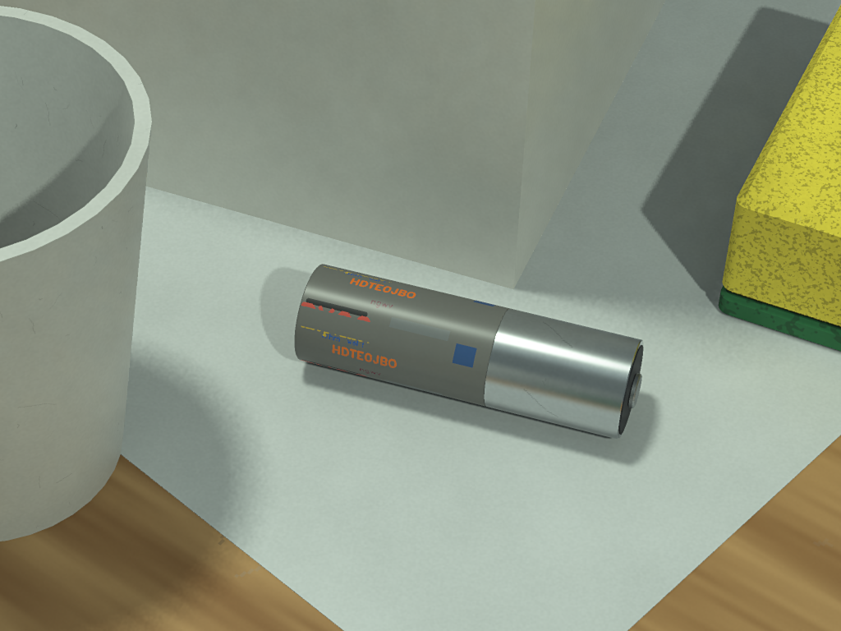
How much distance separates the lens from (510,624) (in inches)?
15.05

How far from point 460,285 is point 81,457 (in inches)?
4.03

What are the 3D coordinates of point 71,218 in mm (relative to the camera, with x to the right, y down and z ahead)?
(-59, -16, 340)

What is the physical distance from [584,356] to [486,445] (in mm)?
28

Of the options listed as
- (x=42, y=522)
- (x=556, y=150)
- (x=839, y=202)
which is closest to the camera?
(x=42, y=522)

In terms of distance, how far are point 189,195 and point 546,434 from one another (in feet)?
0.355

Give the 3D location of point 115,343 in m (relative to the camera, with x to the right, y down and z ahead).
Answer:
(-0.057, 0.005, 0.376)

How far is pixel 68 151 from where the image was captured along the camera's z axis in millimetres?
393

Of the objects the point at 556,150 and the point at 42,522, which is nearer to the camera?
the point at 42,522

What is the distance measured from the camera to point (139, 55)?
0.445 metres

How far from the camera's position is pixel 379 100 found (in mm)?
428

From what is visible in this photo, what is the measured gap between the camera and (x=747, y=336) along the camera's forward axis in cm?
44.0

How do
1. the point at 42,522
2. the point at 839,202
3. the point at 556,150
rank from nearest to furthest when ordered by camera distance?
the point at 42,522 → the point at 839,202 → the point at 556,150

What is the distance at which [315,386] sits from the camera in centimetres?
42.6

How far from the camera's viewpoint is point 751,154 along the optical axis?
486 millimetres

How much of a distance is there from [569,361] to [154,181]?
119 millimetres

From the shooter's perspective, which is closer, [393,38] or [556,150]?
[393,38]

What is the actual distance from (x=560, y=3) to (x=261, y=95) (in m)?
0.069

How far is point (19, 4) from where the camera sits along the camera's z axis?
449mm

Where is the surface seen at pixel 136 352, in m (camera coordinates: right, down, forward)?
(-0.061, 0.008, 0.432)

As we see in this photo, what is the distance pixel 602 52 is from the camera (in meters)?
0.471
